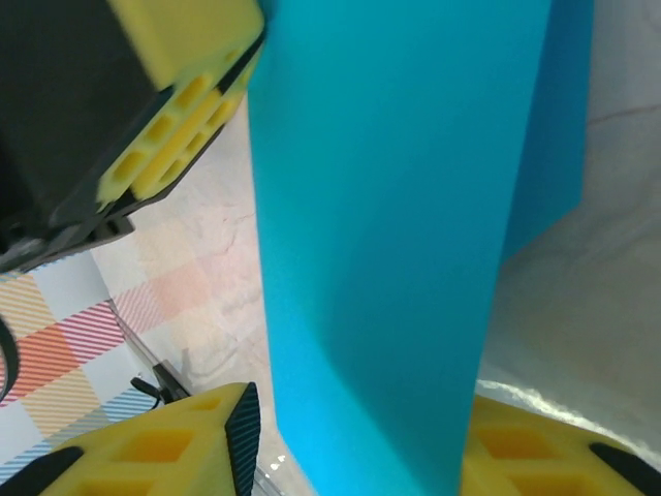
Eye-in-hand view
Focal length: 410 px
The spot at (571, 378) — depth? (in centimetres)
9 centimetres.
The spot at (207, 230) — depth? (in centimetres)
21 centimetres.
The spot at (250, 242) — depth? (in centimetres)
17 centimetres.
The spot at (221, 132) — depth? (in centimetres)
15 centimetres.
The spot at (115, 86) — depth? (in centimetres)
8 centimetres.
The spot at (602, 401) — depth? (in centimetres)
8 centimetres.
